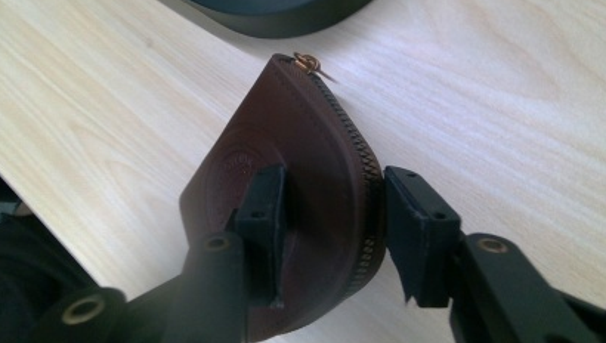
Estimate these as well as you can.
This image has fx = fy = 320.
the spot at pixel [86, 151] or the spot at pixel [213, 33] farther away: spot at pixel [86, 151]
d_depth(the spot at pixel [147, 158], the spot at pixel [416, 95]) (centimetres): 4.8
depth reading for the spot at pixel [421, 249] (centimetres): 7.4
